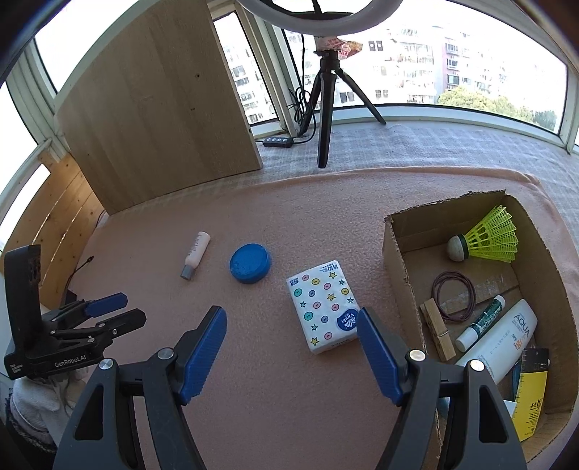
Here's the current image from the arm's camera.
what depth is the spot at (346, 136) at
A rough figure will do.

about 38 cm

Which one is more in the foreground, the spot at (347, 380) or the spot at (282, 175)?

the spot at (347, 380)

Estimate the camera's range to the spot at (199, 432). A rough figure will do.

about 17 cm

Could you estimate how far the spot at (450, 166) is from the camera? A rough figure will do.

about 26 cm

